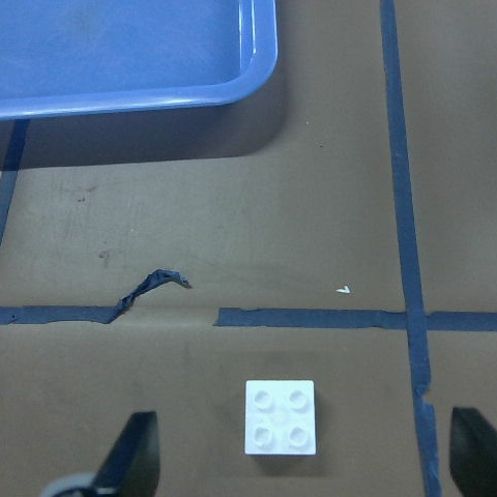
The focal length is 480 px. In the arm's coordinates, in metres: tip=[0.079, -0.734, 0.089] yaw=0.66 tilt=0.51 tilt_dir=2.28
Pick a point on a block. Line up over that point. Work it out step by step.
Block: at (279, 406)
Spot straight below the gripper: (297, 429)
Offset right in the picture ≈ -0.008 m
Offset up in the picture ≈ 0.010 m
Picture right, in the arm's axes = (cos(yaw), sin(yaw)) = (cos(0.66), sin(0.66)) = (0.790, 0.613)
Picture up, in the arm's axes = (-sin(yaw), cos(yaw)) = (-0.613, 0.790)
Move = offset right × picture right + offset up × picture up = -0.008 × (0.790, 0.613) + 0.010 × (-0.613, 0.790) = (-0.012, 0.003) m
Target = tip + move = (0.079, -0.734) + (-0.012, 0.003) = (0.067, -0.731) m
Length of the move = √((-0.012)² + 0.003²) = 0.012 m
Lined up before the move (within 0.02 m)? 0.012 < 0.02, so yes
